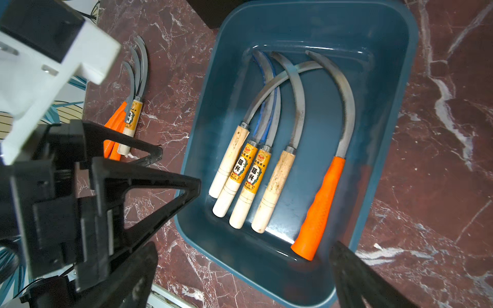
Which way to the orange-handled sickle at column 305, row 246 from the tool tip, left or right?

right

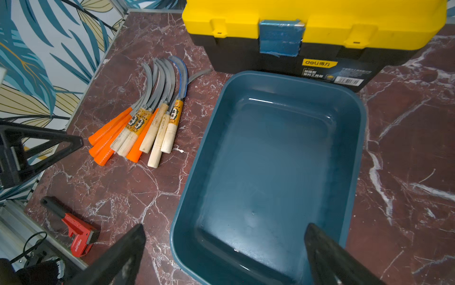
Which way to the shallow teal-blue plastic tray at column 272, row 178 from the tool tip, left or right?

right

